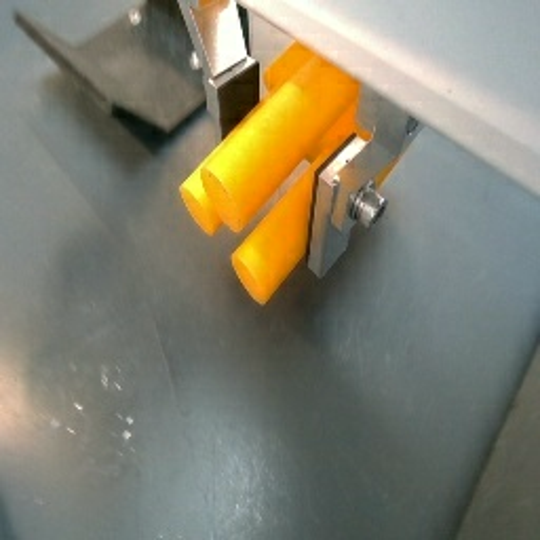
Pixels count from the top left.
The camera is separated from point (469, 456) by 12 cm.
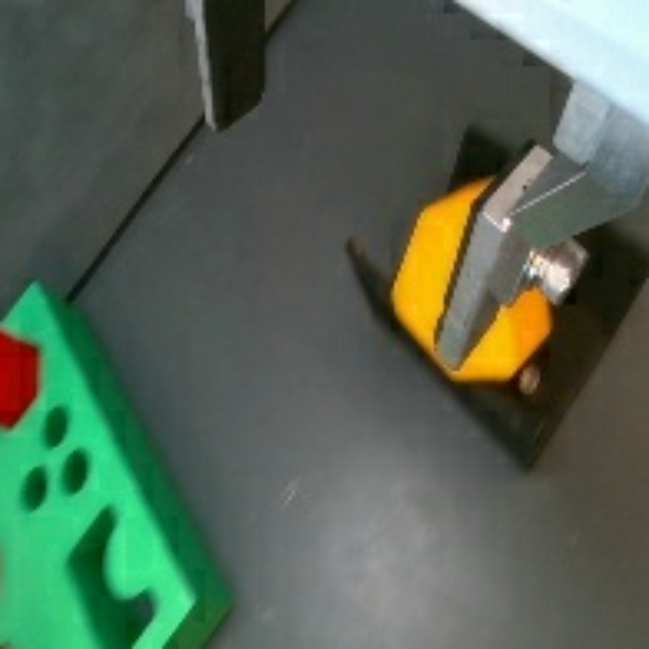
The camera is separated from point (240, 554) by 33 cm.
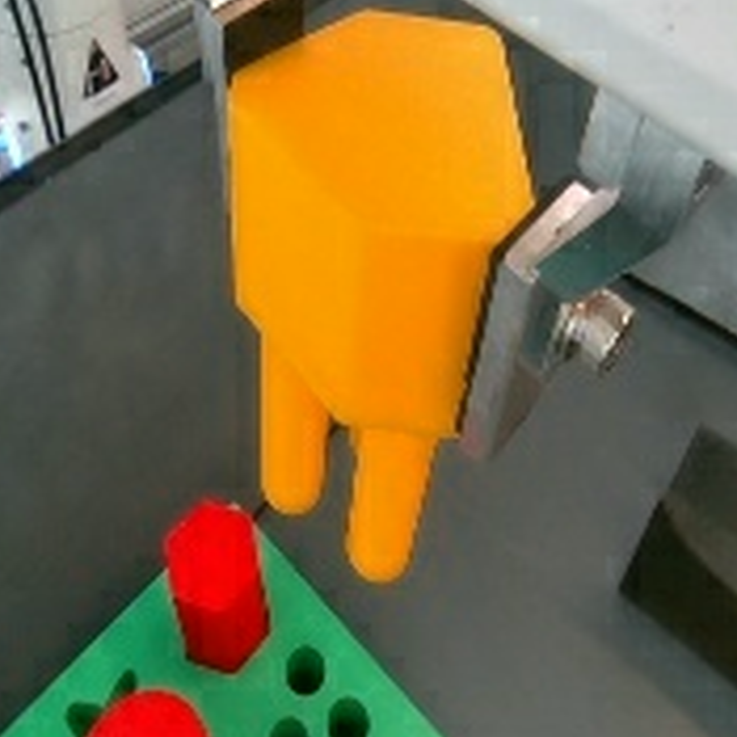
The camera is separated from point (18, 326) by 37 cm.
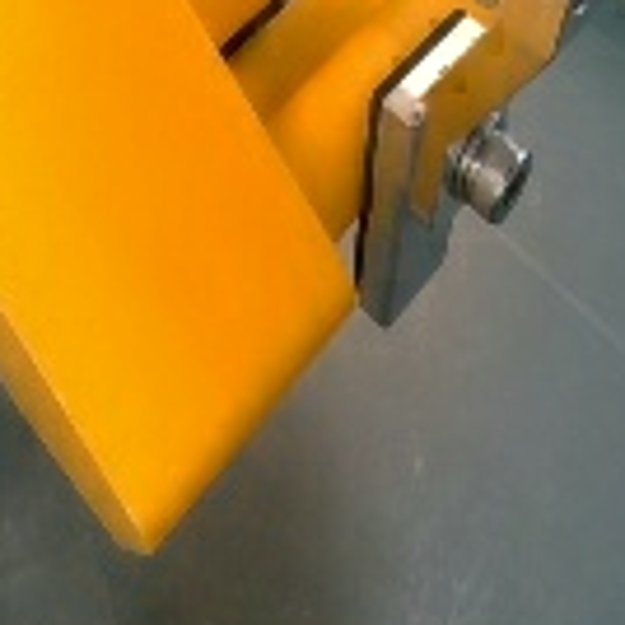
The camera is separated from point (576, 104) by 31 cm.
